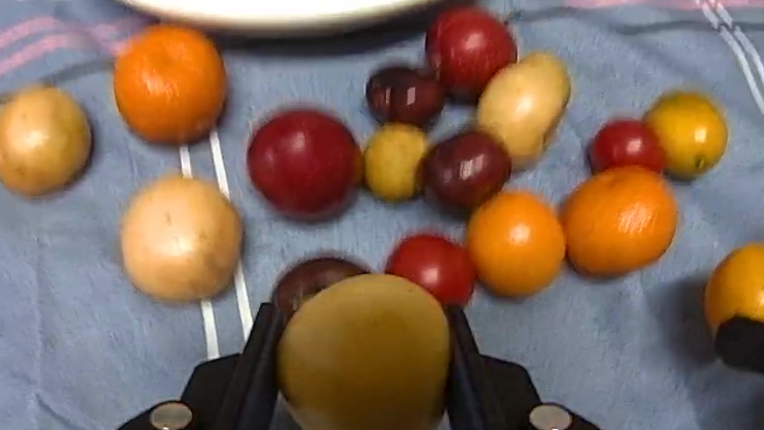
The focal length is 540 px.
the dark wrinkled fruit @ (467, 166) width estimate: 3.1 centimetres
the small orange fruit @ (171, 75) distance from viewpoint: 18.9 centimetres
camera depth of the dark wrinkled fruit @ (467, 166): 17.3 centimetres
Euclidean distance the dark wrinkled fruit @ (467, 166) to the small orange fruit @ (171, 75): 11.2 centimetres
